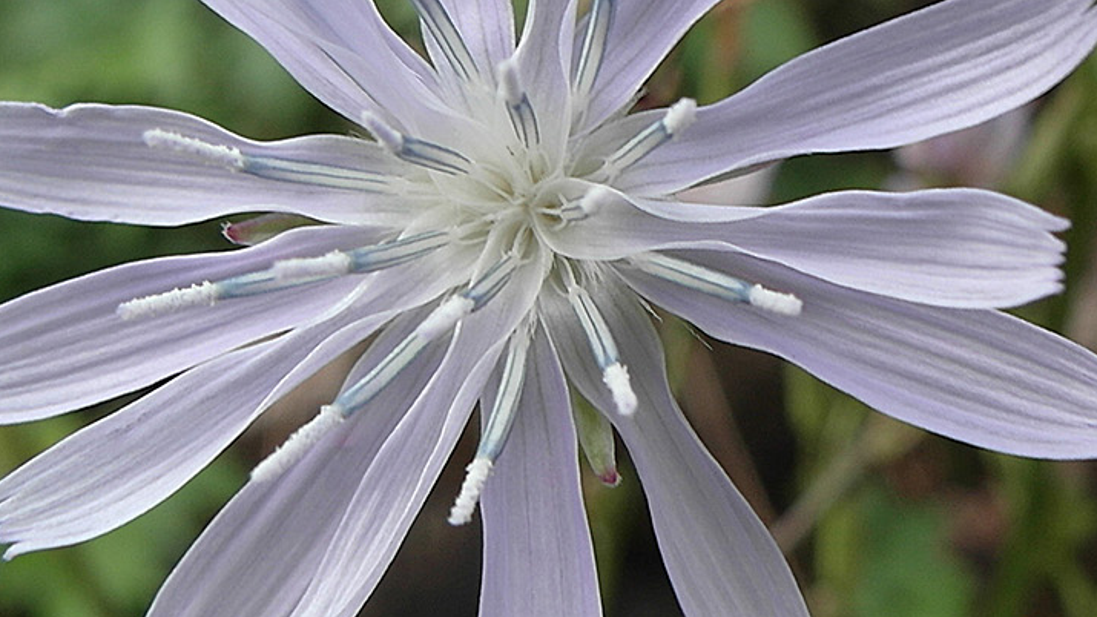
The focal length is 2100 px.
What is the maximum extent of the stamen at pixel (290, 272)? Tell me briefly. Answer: The maximum extent of the stamen at pixel (290, 272) is roughly 1.0 centimeters.
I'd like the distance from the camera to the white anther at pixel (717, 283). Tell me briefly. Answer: In this image, the depth of the white anther at pixel (717, 283) is roughly 6.2 centimeters.
